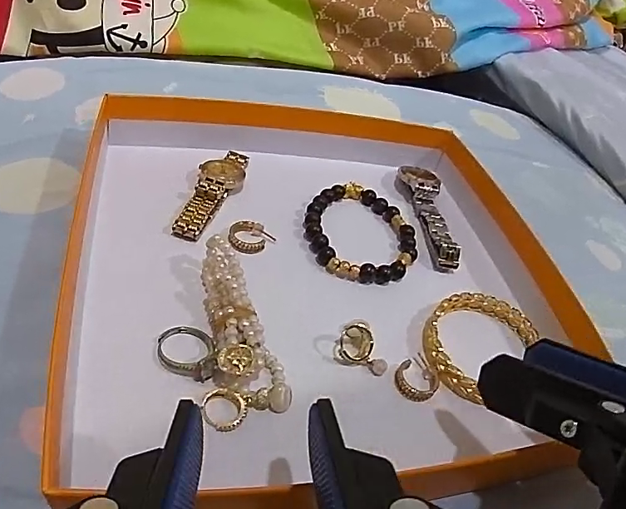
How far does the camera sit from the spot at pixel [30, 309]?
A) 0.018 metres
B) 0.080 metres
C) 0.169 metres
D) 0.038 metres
C) 0.169 metres
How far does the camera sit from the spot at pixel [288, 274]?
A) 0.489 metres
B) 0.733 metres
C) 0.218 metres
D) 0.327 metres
C) 0.218 metres
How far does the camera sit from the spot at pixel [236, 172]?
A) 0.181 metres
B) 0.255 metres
B) 0.255 metres
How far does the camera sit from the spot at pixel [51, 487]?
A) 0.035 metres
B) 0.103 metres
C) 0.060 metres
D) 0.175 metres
B) 0.103 metres
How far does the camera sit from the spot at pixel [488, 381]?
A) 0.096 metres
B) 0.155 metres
B) 0.155 metres
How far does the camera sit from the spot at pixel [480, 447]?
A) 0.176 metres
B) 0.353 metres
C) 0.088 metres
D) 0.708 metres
A) 0.176 metres
